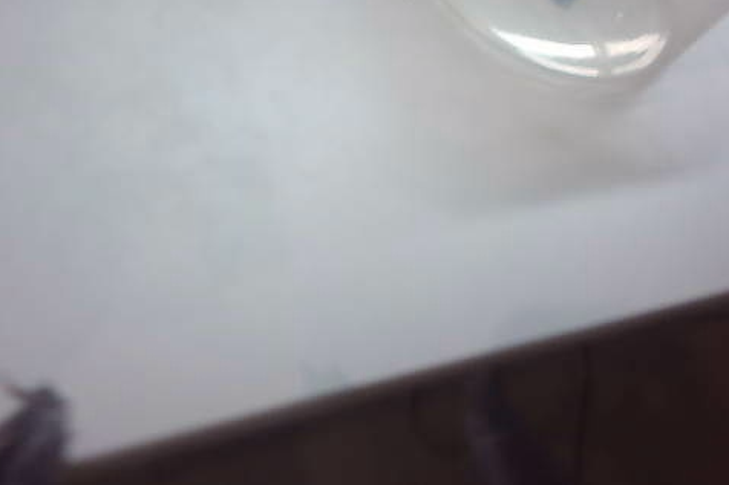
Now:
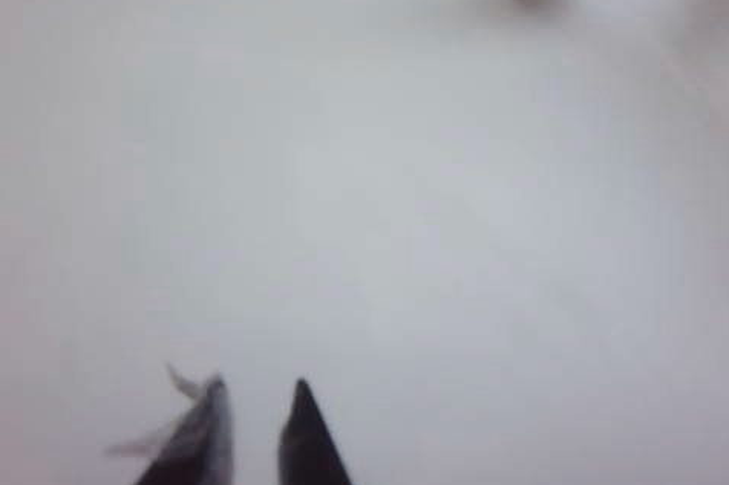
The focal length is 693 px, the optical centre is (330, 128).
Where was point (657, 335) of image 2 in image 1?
[330, 215]
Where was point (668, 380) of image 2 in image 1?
[331, 256]
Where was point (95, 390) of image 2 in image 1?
out of view
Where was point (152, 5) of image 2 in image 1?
out of view
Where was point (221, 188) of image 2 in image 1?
out of view
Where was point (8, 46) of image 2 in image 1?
out of view
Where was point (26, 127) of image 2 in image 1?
out of view
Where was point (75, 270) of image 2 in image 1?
out of view
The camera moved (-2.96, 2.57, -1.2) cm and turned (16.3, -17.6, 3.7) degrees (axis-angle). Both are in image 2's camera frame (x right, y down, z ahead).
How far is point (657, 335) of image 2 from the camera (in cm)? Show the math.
Same point in image 1: (330, 215)
Lens distortion: small
With the camera's turn undone = (330, 215) rotated by (-16.3, 17.6, -3.7) degrees = (574, 433)
Disparity in y = 433 − 335 = 98 px
Pixels from centre = 433 − 128 = 305 px
Depth = (focal length × move down − pixels from centre × move ahead) / disparity = (693 × 2.57 − 305 × (-1.2)) / 98 = (1781.01 − (-366)) / 98 = 2147.01 / 98 = 21.9 cm
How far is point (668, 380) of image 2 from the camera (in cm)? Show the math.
Same point in image 1: (331, 256)
Lens distortion: small
With the camera's turn undone = (331, 256) rotated by (-16.3, 17.6, -3.7) degrees = (581, 485)
Disparity in y = 485 − 380 = 105 px
Pixels from centre = 485 − 128 = 357 px
Depth = (focal length × move down − pixels from centre × move ahead) / disparity = (693 × 2.57 − 357 × (-1.2)) / 105 = (1781.01 − (-428.4)) / 105 = 2209.41 / 105 = 21.0 cm
